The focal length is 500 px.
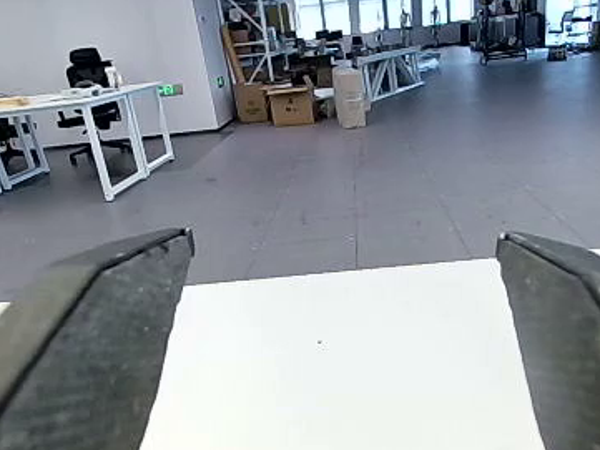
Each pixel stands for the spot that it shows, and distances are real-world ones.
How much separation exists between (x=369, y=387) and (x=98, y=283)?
0.279m

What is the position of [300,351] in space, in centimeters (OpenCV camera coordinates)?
(0.1, 9.3, 37.2)

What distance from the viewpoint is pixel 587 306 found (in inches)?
2.50

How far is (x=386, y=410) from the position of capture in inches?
11.86

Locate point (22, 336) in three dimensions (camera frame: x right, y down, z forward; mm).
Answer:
(-32, 13, 63)

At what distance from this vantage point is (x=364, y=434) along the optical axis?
28.8 cm

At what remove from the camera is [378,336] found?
1.223 ft

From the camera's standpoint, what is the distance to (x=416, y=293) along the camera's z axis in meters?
0.419

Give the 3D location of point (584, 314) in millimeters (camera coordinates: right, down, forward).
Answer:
(38, 12, 64)

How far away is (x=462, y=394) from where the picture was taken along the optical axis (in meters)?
0.301

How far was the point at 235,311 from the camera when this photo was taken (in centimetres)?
44.3

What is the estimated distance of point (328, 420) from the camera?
303mm

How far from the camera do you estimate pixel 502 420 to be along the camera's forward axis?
277 mm
